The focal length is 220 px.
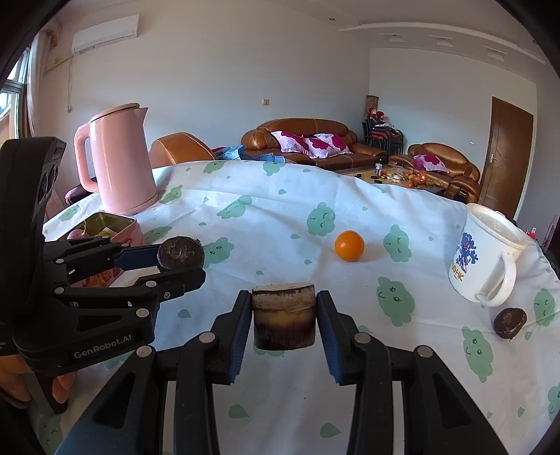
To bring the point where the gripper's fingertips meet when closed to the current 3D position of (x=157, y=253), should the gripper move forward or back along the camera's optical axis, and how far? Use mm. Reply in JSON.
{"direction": "forward", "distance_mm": 20}

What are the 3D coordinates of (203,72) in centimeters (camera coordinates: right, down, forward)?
(-93.1, -199.7, 182.9)

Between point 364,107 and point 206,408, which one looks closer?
point 206,408

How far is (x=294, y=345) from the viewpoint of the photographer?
0.101 m

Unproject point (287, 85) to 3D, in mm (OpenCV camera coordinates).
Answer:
(72, -2266, 2537)

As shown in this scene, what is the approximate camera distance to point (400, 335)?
158mm

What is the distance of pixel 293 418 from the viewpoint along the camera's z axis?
4.22 inches

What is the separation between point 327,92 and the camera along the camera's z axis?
2954 mm

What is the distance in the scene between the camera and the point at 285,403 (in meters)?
0.117

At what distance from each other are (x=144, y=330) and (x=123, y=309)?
15 mm

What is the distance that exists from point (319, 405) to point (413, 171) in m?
2.201

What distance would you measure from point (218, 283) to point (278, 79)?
3193 millimetres

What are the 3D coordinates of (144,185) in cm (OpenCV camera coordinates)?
(-28.9, -11.6, 37.1)

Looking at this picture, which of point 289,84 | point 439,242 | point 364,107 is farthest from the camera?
point 364,107

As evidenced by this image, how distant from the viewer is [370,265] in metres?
0.244

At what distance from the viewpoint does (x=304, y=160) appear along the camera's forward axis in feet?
6.912

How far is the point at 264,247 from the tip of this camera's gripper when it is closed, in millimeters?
148

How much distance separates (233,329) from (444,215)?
0.343 meters

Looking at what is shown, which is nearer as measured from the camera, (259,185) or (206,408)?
(206,408)

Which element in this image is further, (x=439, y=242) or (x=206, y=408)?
(x=439, y=242)

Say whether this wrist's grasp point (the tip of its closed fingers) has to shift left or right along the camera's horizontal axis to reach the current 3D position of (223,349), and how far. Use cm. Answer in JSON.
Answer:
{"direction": "left", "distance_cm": 2.4}

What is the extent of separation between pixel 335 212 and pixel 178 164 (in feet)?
1.281

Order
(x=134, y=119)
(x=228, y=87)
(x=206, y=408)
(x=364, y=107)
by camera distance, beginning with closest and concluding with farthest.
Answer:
(x=206, y=408) < (x=134, y=119) < (x=228, y=87) < (x=364, y=107)

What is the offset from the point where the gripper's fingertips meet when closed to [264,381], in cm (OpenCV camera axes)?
(-1.4, 6.6, 0.3)

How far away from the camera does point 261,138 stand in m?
2.337

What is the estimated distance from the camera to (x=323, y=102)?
3021 millimetres

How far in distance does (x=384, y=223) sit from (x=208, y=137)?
2579 mm
